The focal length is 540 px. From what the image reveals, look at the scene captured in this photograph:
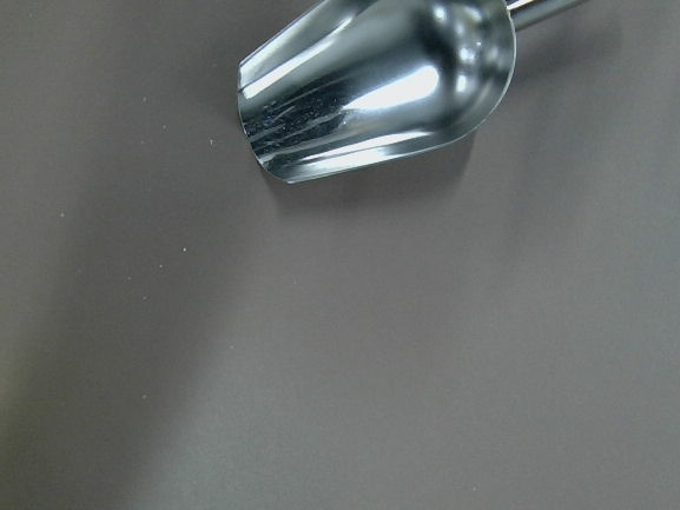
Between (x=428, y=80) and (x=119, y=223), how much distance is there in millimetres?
186

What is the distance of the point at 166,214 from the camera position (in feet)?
1.006

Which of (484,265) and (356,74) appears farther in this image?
(484,265)

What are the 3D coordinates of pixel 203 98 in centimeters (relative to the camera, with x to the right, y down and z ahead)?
(-7.7, -8.8, 30.7)

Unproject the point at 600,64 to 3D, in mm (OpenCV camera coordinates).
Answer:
(150, -110, 316)

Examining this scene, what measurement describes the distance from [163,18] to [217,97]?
5.3cm

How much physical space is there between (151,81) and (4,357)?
17.5cm

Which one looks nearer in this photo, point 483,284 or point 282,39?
point 282,39

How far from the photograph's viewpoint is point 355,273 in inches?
12.24

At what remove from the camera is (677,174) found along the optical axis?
318mm

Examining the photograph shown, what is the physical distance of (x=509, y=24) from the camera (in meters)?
0.269

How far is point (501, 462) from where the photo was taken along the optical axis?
31.3cm

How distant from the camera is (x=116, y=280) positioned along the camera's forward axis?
306 millimetres

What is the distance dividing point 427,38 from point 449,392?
195mm

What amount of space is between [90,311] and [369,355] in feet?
0.522

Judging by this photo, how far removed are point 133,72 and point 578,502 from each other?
35.4 centimetres

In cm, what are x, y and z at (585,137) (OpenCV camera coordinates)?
(14.2, -6.8, 31.5)

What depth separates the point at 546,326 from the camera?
31.4 cm

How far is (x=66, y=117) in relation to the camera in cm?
30.5

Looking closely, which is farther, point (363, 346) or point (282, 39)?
point (363, 346)

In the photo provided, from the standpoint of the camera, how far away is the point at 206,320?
30.8 centimetres
